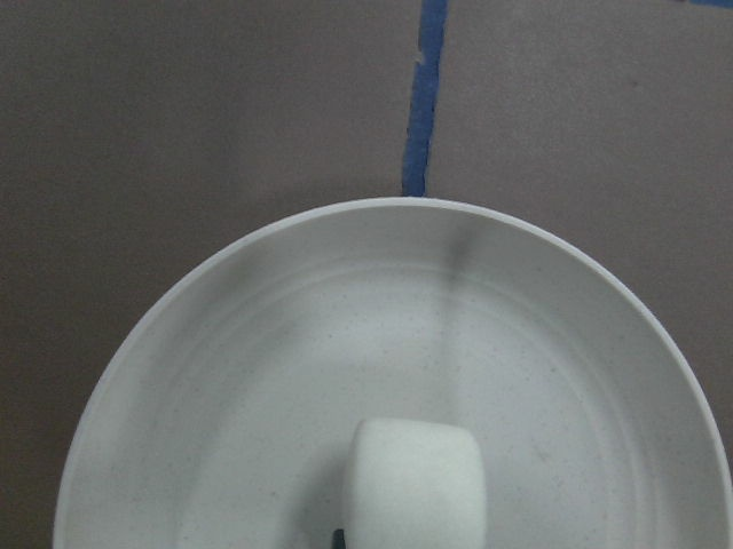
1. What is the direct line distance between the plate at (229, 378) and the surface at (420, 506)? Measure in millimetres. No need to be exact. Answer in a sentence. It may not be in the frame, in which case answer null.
It's about 82mm.
